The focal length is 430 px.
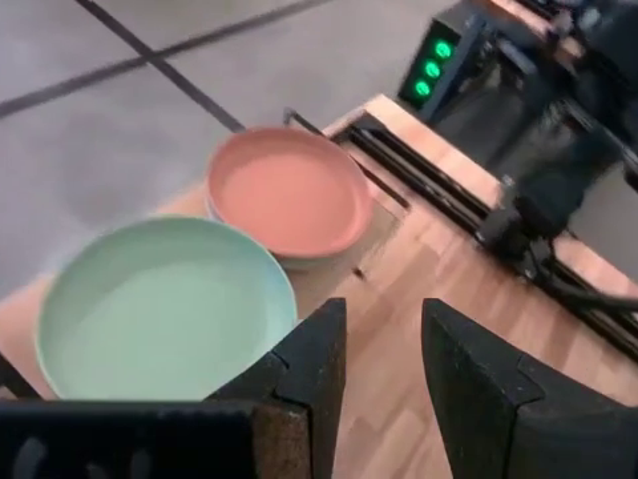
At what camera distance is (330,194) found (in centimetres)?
52.1

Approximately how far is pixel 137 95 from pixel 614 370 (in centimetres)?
193.3

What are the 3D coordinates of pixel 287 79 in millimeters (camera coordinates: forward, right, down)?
(2205, -155, -813)

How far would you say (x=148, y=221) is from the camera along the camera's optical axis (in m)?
0.401

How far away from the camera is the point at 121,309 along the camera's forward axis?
14.65 inches

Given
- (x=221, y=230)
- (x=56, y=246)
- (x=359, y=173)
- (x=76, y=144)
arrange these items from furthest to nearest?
(x=76, y=144), (x=56, y=246), (x=359, y=173), (x=221, y=230)

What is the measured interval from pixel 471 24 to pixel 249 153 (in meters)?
1.493

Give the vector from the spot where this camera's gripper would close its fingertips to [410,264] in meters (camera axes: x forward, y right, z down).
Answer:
(0.596, 0.133, 0.021)

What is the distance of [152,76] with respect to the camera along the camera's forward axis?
196.8 centimetres

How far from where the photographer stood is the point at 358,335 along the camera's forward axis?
0.611m

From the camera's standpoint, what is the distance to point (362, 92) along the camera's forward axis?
2296 millimetres

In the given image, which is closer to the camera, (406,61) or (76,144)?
(76,144)

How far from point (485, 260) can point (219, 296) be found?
20.53 inches

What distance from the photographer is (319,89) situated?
2.221 metres

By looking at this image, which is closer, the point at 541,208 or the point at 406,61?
the point at 541,208

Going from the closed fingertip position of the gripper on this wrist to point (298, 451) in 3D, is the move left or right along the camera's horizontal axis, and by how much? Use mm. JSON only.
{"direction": "left", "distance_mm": 20}

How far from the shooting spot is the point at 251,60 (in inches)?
87.33

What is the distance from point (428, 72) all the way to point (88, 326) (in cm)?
217.8

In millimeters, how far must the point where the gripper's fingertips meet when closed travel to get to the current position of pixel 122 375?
291

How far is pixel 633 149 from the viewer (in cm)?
29.8

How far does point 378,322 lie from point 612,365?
0.424 metres

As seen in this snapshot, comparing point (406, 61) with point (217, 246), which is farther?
point (406, 61)

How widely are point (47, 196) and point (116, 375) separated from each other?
1426 millimetres

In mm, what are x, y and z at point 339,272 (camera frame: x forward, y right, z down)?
(485, 24, 37)

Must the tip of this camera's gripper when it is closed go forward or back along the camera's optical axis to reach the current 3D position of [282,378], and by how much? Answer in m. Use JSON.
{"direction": "back", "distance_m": 0.043}

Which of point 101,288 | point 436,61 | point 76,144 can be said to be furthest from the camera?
point 436,61

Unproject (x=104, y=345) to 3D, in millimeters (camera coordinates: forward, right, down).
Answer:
(346, -167, 83)
